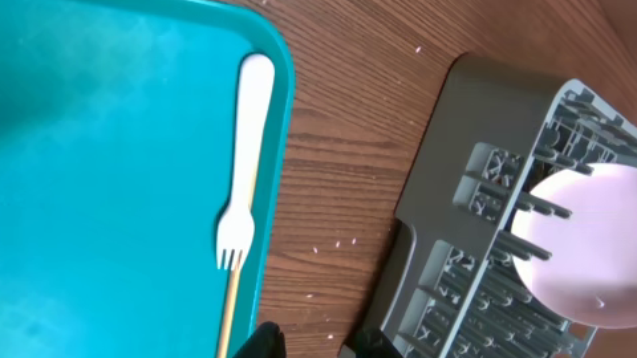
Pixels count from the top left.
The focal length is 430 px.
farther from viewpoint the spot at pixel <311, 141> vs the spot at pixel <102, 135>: the spot at pixel <311, 141>
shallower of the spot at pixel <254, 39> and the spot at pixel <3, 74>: the spot at pixel <3, 74>
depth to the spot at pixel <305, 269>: 15.2 inches
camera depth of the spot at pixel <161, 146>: 10.5 inches
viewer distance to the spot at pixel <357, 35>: 13.0 inches
